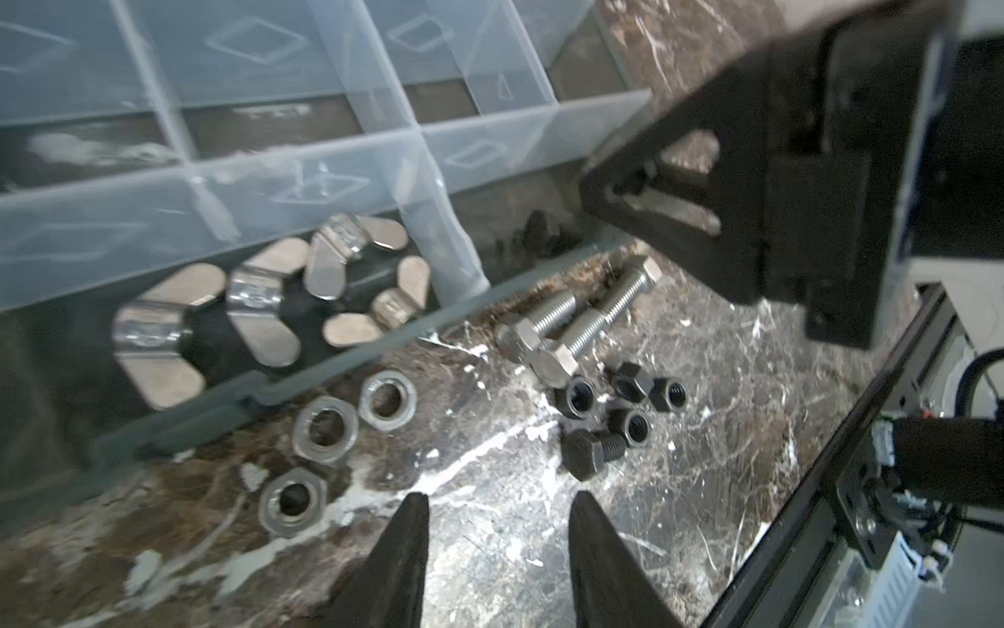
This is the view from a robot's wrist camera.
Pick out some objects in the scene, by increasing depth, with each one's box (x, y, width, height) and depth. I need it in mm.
- clear plastic compartment box: [0, 0, 649, 485], 147 mm
- silver bolt: [495, 291, 81, 73], 175 mm
- black bolt: [562, 430, 66, 51], 179 mm
- silver bolt: [530, 256, 132, 132], 181 mm
- black hex nut: [612, 362, 42, 41], 202 mm
- black hex nut: [554, 376, 42, 44], 202 mm
- black hex nut: [609, 408, 42, 40], 210 mm
- black hex nut: [649, 377, 39, 36], 218 mm

